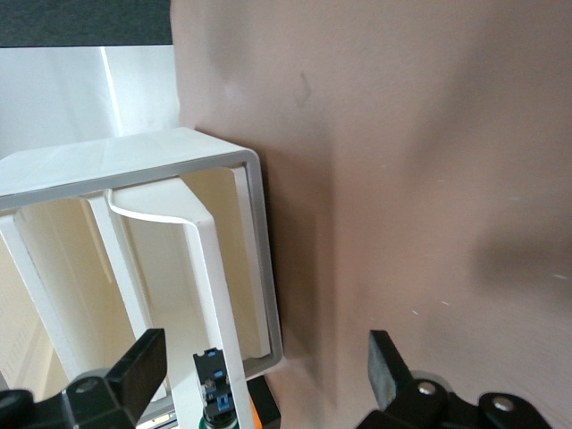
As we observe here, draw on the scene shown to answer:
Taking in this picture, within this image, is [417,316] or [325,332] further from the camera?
[325,332]

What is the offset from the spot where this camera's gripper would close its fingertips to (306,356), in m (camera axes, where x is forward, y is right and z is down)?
(0.209, 0.029, 0.087)

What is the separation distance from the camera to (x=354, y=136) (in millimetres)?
215

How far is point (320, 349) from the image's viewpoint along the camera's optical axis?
334mm

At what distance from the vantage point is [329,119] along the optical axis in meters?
0.24

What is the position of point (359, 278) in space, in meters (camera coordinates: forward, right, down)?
(0.244, 0.050, 0.042)

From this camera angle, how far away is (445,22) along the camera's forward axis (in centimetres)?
14.3

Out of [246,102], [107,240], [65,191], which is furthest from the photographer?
[246,102]

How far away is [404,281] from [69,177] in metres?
0.29

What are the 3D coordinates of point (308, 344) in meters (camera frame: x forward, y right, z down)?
(0.357, 0.021, 0.130)

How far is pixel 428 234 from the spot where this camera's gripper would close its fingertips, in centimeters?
9.9

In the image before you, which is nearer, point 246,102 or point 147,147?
point 246,102

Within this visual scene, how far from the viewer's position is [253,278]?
398 mm

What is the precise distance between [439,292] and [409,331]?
4.1cm

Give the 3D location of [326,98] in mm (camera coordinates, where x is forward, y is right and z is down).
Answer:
(235, 26, -81)

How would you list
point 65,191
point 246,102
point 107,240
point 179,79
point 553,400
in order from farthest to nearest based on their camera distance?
point 179,79 > point 246,102 > point 107,240 > point 65,191 > point 553,400

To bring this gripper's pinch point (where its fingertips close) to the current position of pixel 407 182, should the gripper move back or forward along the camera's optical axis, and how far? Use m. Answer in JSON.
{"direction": "forward", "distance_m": 0.019}

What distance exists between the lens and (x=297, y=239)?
1.080 ft

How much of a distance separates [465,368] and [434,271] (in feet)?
0.17

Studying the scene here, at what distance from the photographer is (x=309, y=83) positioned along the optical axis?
0.25m

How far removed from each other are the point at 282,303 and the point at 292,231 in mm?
111

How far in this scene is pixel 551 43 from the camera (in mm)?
111

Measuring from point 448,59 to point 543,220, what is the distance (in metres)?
0.08

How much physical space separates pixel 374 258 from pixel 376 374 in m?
0.10

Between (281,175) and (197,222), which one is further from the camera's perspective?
(281,175)

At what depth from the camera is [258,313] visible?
1.360 feet

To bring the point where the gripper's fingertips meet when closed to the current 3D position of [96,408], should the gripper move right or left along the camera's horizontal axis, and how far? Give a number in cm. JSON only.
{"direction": "left", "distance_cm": 4.4}
